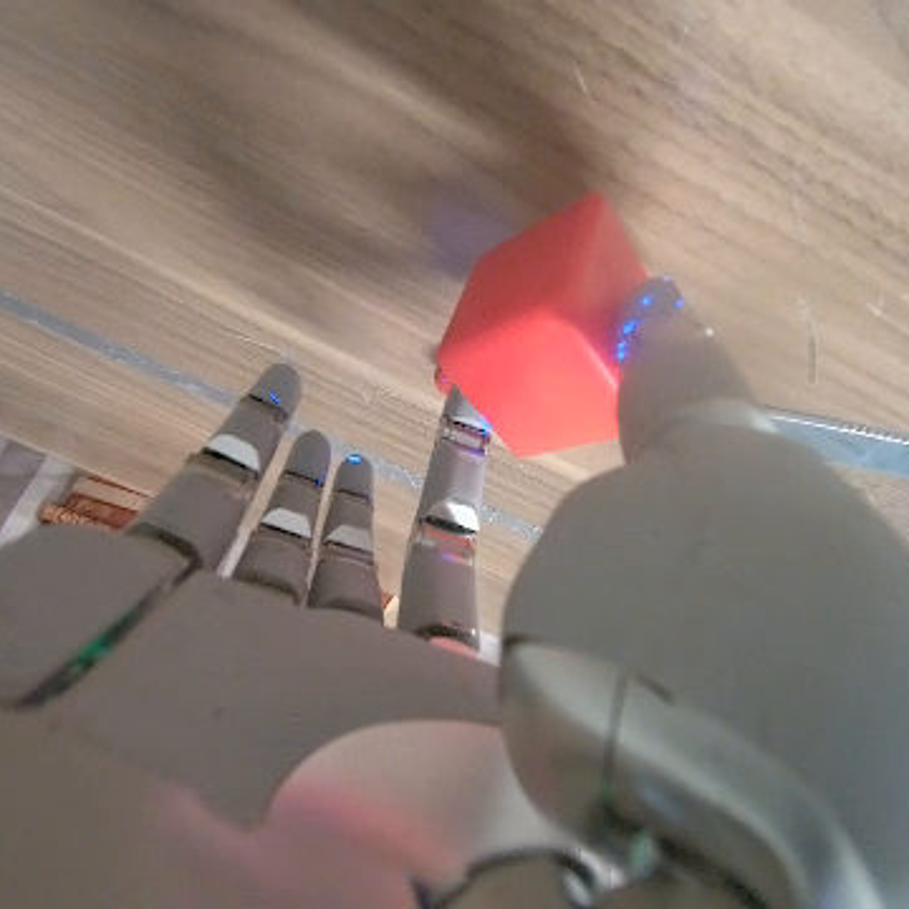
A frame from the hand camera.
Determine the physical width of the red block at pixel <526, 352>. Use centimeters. 4.2 centimeters
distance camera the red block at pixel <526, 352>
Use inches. 5.1 inches
